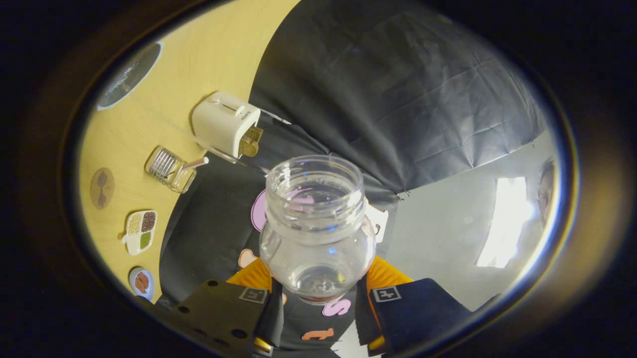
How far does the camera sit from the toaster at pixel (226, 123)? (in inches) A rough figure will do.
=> Around 13 in.
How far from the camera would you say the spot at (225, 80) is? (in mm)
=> About 321 mm.
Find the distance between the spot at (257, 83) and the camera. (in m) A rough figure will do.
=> It's 0.69 m away.
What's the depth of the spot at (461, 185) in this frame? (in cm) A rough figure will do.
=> The camera is 111 cm from the spot at (461, 185).
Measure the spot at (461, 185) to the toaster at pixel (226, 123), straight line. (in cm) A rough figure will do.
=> It's about 173 cm.
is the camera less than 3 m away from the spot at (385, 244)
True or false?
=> true
